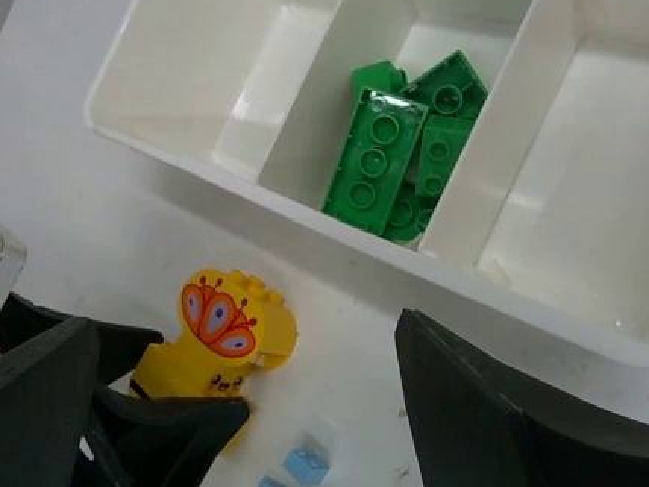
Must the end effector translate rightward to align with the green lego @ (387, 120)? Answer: Yes.
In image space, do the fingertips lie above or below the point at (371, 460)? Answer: Above.
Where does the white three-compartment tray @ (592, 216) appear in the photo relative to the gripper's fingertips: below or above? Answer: Above.
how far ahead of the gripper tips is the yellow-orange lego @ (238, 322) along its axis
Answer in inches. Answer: 3.4 in.
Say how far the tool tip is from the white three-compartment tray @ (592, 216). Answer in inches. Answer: 6.9 in.
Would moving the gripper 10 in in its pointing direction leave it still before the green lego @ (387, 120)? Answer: No.
